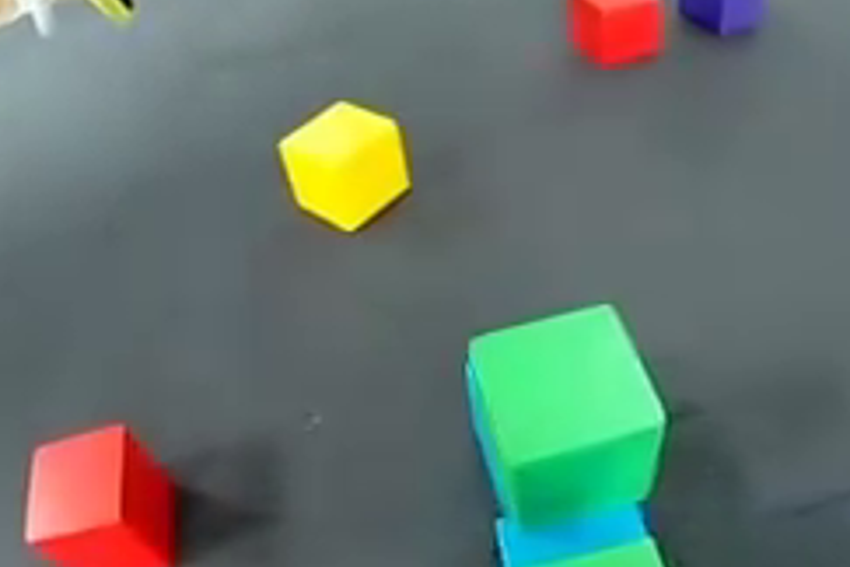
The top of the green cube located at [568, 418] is 2.3 inches above the work surface.
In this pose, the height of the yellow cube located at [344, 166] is 1.2 inches.
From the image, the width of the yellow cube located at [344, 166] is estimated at 1.7 inches.
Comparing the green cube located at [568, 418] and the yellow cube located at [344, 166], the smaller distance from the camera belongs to the green cube.
